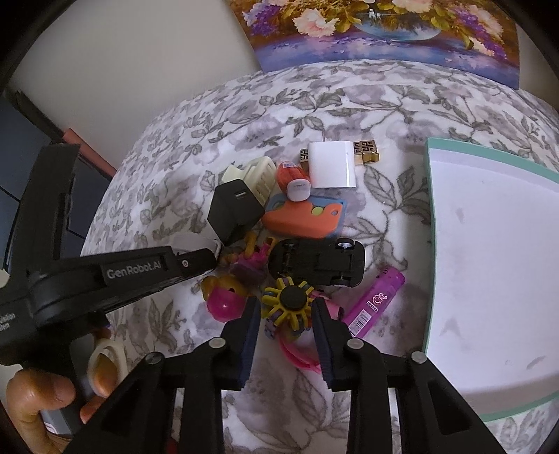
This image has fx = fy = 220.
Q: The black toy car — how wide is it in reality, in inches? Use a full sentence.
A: The real width of the black toy car is roughly 1.4 inches.
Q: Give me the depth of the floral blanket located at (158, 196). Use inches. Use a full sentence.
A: The camera sees the floral blanket at a depth of 12.5 inches.
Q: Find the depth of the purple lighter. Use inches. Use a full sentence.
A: The purple lighter is at a depth of 5.3 inches.
